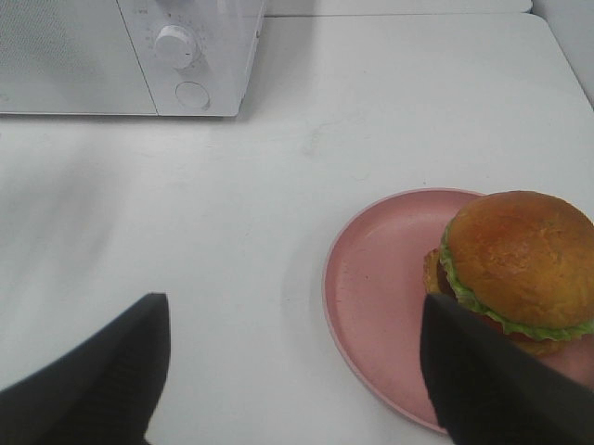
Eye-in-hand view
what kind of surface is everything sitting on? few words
A plain white flat surface
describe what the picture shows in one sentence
A burger sits on a pink plate on a white surface, with a grey panel with round knobs at the top left and two dark gripper fingers at the bottom.
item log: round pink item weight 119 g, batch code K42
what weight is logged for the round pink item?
The logged weight is 119 g.
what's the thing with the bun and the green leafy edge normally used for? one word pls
Eating
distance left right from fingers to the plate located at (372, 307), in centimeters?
6.5 right
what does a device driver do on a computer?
It lets the operating system communicate with a piece of hardware.
